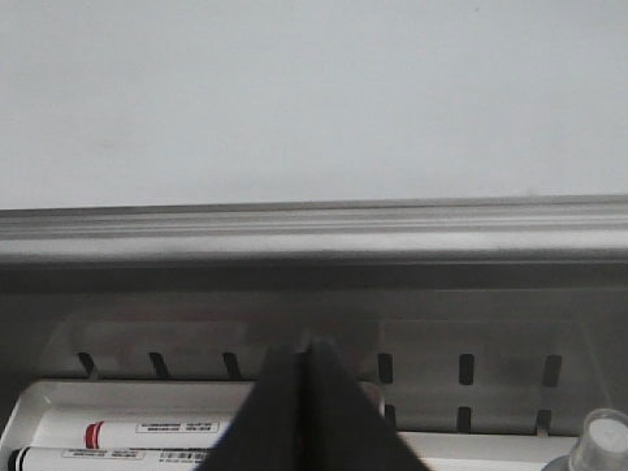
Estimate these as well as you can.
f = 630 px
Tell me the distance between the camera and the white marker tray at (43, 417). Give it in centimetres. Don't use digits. thirty-five centimetres
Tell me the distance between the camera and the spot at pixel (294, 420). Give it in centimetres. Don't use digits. nine centimetres
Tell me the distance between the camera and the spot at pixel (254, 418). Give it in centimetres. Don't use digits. nine centimetres
